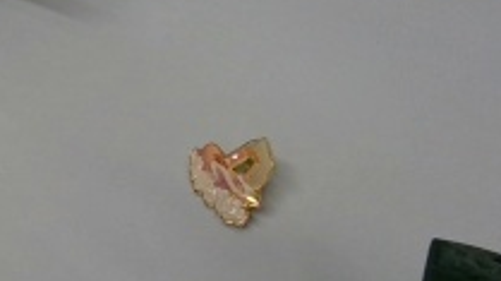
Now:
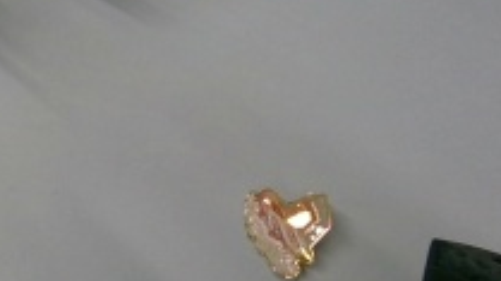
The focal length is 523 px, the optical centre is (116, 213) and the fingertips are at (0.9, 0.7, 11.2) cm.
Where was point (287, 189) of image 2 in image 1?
[229, 140]
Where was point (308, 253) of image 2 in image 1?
[254, 198]
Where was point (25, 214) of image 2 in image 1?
out of view
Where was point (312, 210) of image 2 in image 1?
[255, 155]
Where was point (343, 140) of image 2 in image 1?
[281, 96]
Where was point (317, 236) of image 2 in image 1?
[261, 180]
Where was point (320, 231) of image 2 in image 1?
[263, 175]
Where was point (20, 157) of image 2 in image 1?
out of view
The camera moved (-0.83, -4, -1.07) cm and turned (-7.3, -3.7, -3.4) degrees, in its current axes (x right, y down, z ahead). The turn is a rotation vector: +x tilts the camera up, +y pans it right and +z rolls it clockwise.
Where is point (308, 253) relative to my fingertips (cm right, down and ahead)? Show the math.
In image 1: (254, 198)
Lens distortion: small
With the camera's turn undone = (254, 198) rotated by (7.3, 3.7, 3.4) degrees = (295, 139)
Parallax in y = 139 - 253 = -114 px
Pixels from centre = 139 - 213 = -74 px
Depth = (focal length × move down - pixels from centre × move ahead) / parallax = (523 × (-4) - (-74) × (-1.07)) / (-114) = (-2092 - 79.18) / (-114) = -2171.18 / (-114) = 19.0 cm
Right of the camera = (x - centre x) × depth / focal length = (308 - 116) × 19.0 / 523 = 7.0 cm
Down from the camera = (y - centre y) × depth / focal length = (253 - 213) × 19.0 / 523 = 1.5 cm
Offset = (right, down, depth) - fingertips = (7.0, 1.5, 19.0) - (0.9, 0.7, 11.2) = (6.1, 0.8, 7.8) cm
Between the fingers? no
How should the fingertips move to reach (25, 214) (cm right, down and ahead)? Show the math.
In image 1: out of view, so can't triangulate
Depth ≈ 23.9 cm
Right of the camera = (x - centre x) × depth / focal length = (25 - 116) × 23.9 / 523 = -4.2 cm
Down from the camera = (y - centre y) × depth / focal length = (214 - 213) × 23.9 / 523 = 0.0 cm
Offset = (right, down, depth) - fingertips = (-4.2, 0.0, 23.9) - (0.9, 0.7, 11.2) = (-5.1, -0.7, 12.7) cm
Between the fingers? no
